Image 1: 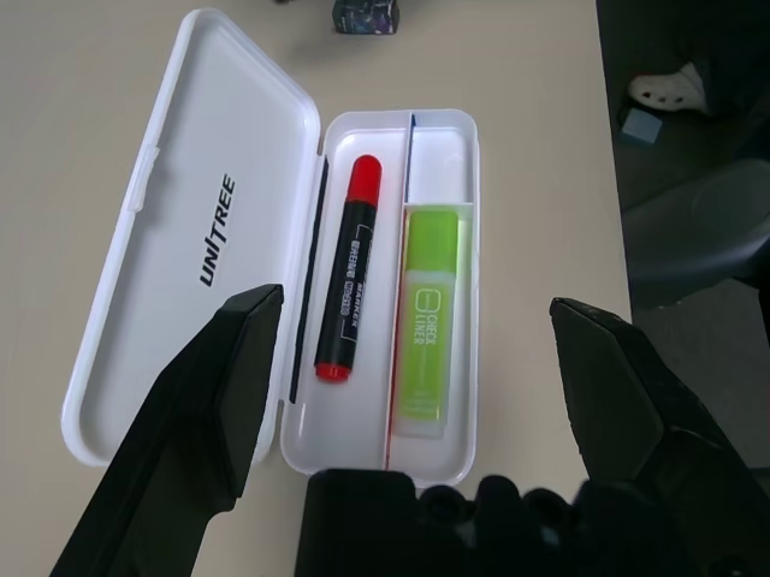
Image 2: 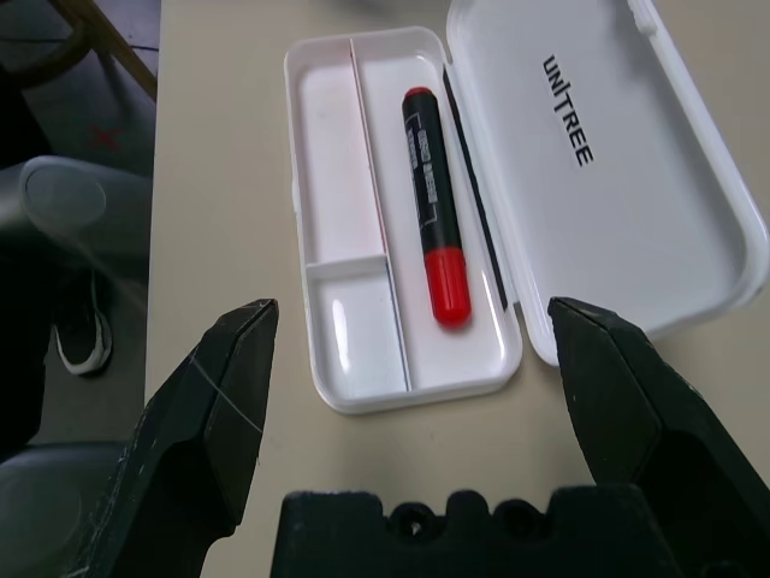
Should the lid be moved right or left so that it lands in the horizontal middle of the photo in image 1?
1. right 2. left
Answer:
1
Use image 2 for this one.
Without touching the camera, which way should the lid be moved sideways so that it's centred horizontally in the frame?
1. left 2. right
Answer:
1
